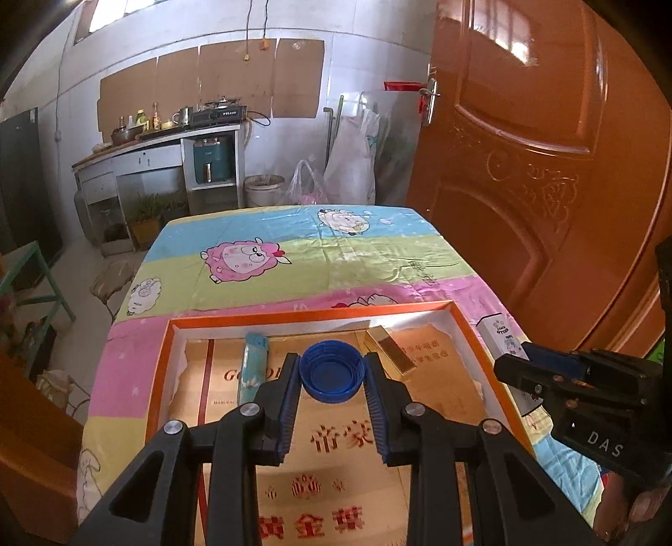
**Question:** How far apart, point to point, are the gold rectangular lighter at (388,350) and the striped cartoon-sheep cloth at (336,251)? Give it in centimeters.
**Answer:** 19.3

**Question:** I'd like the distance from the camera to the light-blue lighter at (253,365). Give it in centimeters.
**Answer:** 20.7

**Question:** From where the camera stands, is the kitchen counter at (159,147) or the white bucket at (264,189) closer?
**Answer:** kitchen counter

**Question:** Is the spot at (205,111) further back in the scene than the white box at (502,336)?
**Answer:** yes

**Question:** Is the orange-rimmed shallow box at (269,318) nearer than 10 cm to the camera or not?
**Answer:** no

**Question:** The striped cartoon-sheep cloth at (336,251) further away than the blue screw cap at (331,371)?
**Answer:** yes

